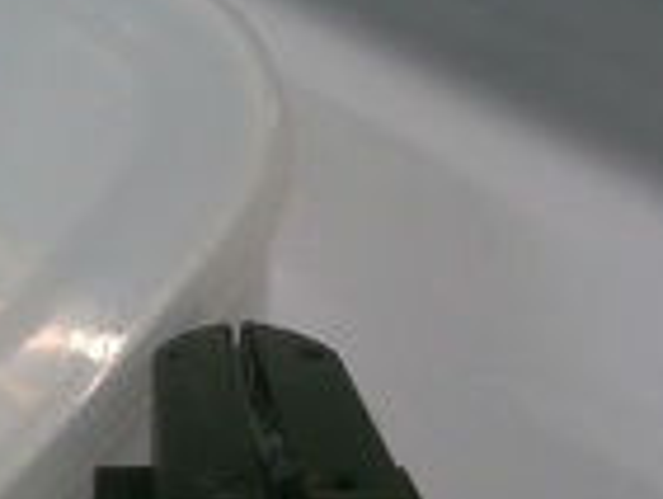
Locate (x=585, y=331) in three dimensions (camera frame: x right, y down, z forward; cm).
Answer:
(4.0, 1.4, 17.6)

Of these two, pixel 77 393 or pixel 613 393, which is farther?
pixel 613 393

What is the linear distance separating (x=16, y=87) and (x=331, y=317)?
0.065m

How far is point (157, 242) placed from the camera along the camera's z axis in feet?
0.489

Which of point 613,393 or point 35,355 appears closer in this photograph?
point 35,355

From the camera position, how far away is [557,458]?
0.164 metres

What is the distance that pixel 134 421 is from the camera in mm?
138

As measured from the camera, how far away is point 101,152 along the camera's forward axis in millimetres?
160

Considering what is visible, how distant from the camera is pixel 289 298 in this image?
0.585ft

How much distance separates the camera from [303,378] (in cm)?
10.4

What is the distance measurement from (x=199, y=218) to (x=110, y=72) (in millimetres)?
33

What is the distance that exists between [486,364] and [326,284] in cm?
3.0

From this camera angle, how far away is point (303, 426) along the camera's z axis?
90mm

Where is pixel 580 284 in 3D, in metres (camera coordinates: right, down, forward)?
(0.041, 0.006, 0.181)

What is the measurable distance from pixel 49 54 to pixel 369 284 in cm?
6.6

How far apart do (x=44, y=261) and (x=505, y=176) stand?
0.087 metres

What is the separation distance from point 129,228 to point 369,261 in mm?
48

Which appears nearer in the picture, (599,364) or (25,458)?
(25,458)

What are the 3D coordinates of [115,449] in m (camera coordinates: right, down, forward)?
(-0.030, 0.028, 0.137)

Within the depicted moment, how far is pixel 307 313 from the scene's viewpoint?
0.177m

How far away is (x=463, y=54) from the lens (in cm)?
20.9
